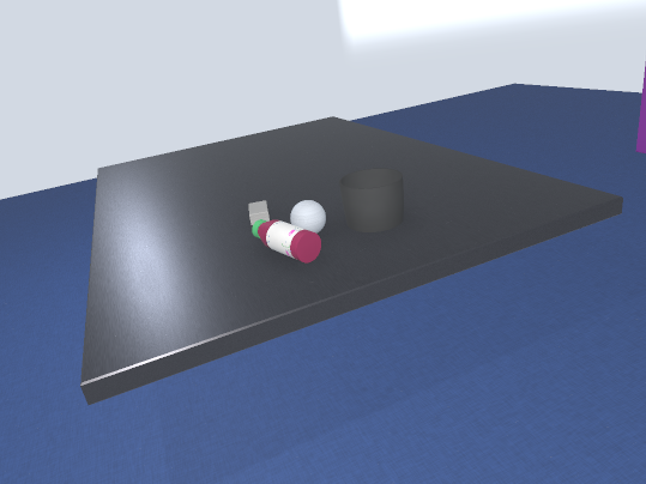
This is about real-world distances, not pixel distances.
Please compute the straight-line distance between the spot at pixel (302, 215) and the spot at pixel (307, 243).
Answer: 8 centimeters.
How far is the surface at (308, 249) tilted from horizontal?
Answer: 90°.
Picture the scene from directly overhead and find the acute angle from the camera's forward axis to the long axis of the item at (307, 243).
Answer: 38°.
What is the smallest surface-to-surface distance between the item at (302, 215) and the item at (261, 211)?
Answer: 8 centimeters.
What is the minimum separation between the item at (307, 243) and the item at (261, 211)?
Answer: 7 centimeters.
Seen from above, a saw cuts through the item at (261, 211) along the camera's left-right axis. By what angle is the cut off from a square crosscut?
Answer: 6°.
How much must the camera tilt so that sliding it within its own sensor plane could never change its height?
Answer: 65°.
